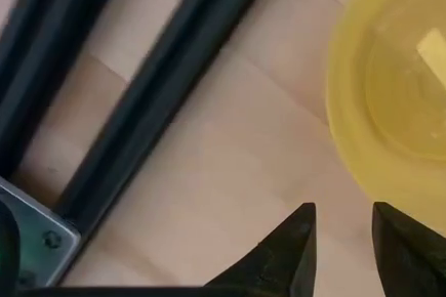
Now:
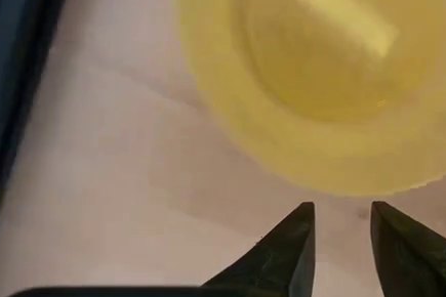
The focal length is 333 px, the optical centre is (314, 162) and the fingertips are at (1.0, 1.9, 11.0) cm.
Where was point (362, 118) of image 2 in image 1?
[444, 162]
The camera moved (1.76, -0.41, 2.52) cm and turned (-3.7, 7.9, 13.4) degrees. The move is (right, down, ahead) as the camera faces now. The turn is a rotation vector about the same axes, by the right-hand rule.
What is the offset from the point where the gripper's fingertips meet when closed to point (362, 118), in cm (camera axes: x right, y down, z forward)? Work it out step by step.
Match in image 1: (444, 162)
Lens distortion: small
Without the rotation = (444, 162) rotated by (3.7, -7.9, -13.4) degrees = (389, 117)
Parallax in x = 389 − 362 = 27 px
Pixels from centre = 389 − 314 = 75 px
Depth = (focal length × move right − pixels from centre × move ahead) / parallax = (333 × 1.76 − 75 × 2.52) / 27 = (586.08 − 189) / 27 = 397.08 / 27 = 14.7 cm
Right of the camera = (x − centre x) × depth / focal length = (362 − 314) × 14.7 / 333 = 2.1 cm
Down from the camera = (y − centre y) × depth / focal length = (118 − 162) × 14.7 / 333 = -1.9 cm
Offset = (right, down, depth) − fingertips = (2.1, -1.9, 14.7) − (1.0, 1.9, 11.0) = (1.1, -3.8, 3.7) cm
Between the fingers? no
